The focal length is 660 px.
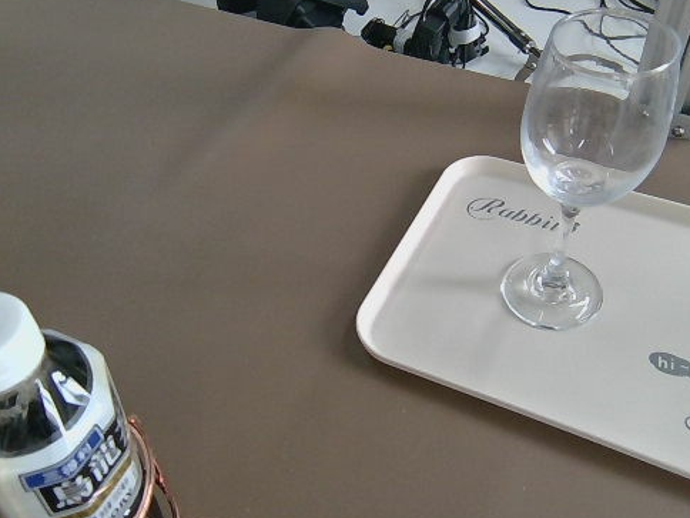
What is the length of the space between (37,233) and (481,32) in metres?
0.531

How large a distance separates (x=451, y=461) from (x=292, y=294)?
169 millimetres

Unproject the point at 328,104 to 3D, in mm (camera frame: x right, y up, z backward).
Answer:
(-16, 149, -643)

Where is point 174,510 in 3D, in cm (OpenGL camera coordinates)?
(-9.8, -14.5, -38.1)

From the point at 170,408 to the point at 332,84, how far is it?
14.69 inches

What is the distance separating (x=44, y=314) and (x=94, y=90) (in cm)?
29.5

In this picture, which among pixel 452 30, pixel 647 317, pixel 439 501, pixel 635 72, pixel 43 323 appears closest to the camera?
pixel 635 72

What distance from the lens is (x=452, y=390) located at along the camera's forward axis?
423 mm

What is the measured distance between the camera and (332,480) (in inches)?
15.29

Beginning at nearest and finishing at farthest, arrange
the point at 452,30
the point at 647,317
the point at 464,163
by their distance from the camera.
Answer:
the point at 647,317
the point at 464,163
the point at 452,30

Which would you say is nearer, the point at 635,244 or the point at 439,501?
the point at 439,501

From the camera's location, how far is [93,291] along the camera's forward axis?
50.5 cm

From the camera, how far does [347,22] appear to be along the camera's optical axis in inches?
38.09

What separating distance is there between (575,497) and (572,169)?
0.185 meters

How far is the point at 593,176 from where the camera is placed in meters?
0.343

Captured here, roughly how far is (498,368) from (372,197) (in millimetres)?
190

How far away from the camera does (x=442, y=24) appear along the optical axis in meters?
0.730

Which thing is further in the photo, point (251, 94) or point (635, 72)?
point (251, 94)

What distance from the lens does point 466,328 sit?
453mm

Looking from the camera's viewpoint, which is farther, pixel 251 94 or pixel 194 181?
pixel 251 94

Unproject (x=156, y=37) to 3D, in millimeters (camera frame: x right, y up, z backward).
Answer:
(-213, 249, -756)

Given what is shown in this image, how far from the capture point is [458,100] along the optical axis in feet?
2.078

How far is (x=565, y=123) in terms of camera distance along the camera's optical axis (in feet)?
1.088
